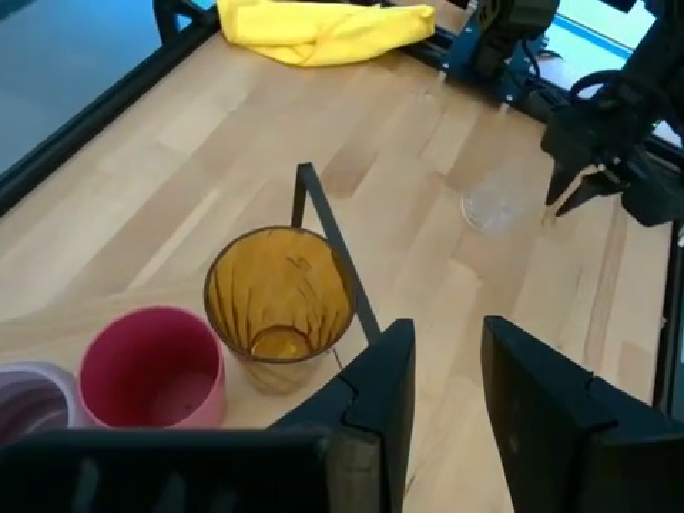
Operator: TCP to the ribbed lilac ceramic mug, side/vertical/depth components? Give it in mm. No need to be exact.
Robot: 256 millimeters left, then 129 millimeters down, then 147 millimeters forward
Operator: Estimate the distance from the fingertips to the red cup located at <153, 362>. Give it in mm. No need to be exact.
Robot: 283 millimeters
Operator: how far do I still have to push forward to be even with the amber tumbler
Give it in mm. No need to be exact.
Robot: 223 millimeters
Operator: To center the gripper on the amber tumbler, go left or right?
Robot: left
